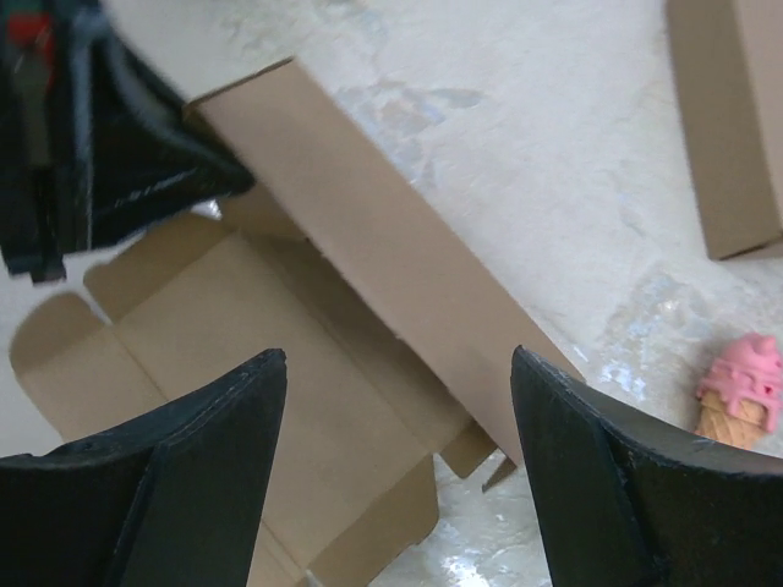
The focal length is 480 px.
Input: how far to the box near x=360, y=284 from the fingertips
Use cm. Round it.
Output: ~4cm.
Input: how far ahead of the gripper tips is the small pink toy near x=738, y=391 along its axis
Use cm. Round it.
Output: ~4cm.
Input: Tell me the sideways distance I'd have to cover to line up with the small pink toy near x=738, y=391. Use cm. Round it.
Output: 17cm right.
